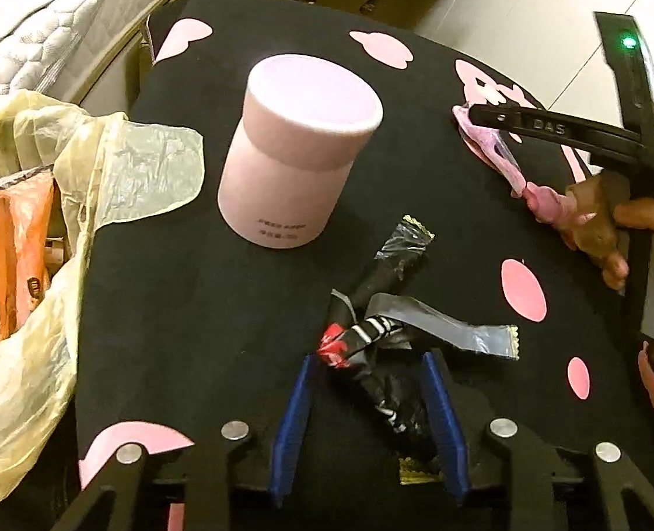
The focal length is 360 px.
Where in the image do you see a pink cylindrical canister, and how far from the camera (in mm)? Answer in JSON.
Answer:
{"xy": [298, 150], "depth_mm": 112}

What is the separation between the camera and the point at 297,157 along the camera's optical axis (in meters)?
0.114

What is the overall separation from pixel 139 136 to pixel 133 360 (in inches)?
3.99

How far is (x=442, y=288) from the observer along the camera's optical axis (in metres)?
0.175

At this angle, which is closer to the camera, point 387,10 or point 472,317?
point 472,317

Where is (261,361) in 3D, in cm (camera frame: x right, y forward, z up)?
(-2.4, 12.6, -3.5)

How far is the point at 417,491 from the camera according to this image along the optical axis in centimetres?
11.5

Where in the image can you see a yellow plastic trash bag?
(0, 278)

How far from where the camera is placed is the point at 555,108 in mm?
658

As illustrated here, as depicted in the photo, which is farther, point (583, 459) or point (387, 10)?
point (387, 10)

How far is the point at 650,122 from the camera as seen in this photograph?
4.98 inches

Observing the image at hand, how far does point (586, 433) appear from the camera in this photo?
0.508 feet

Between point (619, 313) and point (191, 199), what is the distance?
1.095 ft

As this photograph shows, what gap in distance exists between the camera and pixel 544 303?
0.199 meters

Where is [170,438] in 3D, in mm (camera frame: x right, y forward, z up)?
(-53, 100, -56)

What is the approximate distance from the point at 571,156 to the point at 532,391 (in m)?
0.391

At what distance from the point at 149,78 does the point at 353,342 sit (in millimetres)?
205

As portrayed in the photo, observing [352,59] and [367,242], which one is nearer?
[367,242]

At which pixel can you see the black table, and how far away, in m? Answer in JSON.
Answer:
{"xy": [181, 278], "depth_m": 0.132}

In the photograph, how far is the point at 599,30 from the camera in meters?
0.134
